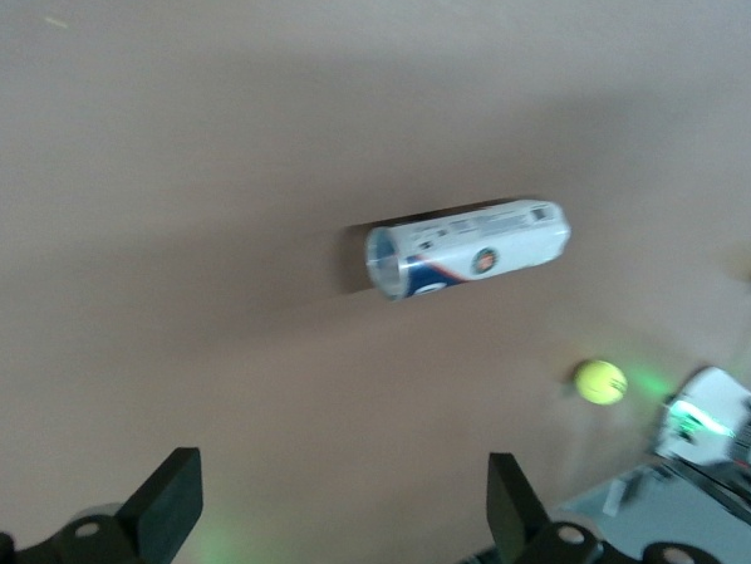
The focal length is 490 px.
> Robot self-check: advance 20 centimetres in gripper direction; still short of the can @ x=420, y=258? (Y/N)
Y
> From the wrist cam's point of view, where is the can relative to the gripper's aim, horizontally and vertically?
5.1 centimetres to the right / 7.1 centimetres up
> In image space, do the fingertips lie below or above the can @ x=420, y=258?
below
